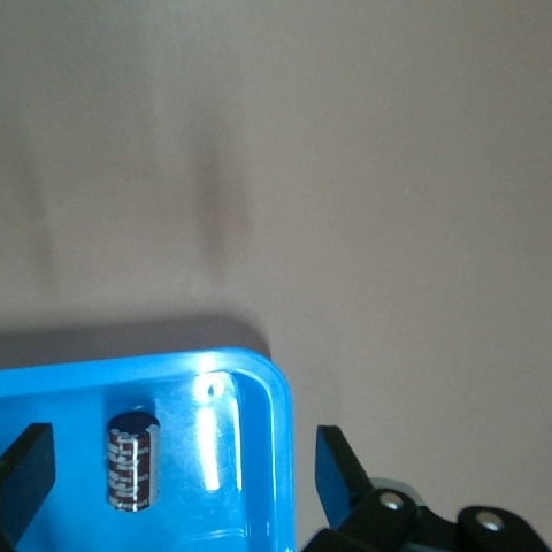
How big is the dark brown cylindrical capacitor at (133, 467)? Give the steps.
Actual span ≈ 5.3 cm
Edges: (133, 412), (133, 511)
Span in the image = 511 - 412 = 99 px
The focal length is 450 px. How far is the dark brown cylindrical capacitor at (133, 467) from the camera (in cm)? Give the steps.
Distance = focal length · actual span / span in the image = 450 · 5.3 / 99 = 24.1 cm
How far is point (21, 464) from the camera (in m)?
0.126
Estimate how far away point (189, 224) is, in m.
0.250
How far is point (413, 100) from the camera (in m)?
0.253
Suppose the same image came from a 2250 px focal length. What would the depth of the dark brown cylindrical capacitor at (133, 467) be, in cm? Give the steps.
Distance = focal length · actual span / span in the image = 2250 · 5.3 / 99 = 120.5 cm
